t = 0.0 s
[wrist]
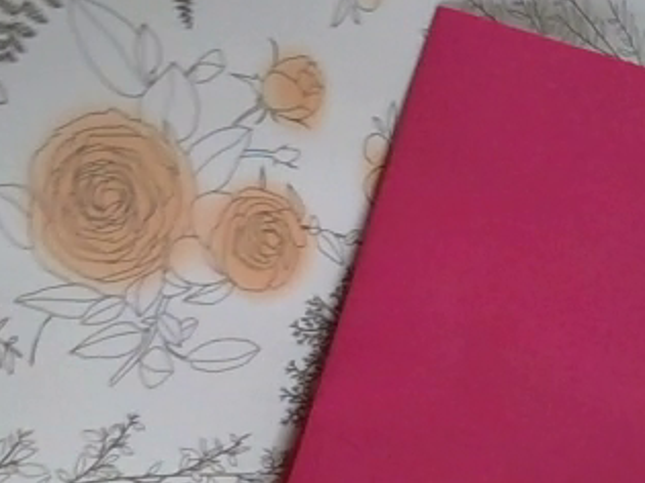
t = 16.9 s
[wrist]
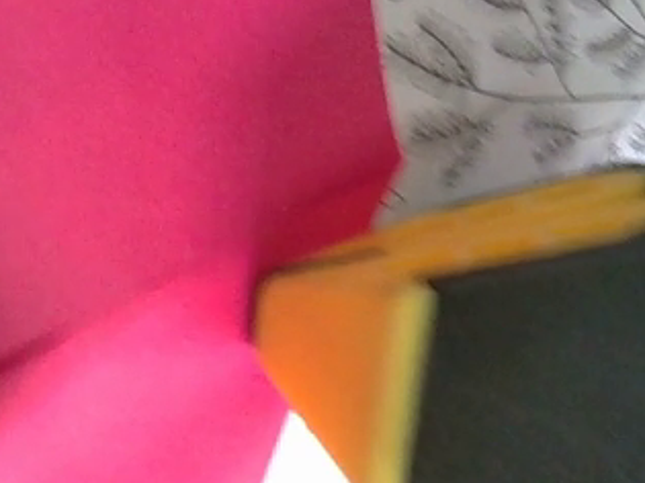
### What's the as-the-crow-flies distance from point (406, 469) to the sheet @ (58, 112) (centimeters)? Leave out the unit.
6.9

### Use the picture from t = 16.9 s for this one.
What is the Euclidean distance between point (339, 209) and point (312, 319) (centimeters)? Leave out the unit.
3.0

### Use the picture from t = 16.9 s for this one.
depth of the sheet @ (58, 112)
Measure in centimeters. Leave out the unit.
10.9

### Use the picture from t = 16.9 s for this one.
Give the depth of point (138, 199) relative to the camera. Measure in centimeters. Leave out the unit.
11.8

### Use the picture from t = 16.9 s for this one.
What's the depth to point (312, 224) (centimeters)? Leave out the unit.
14.1

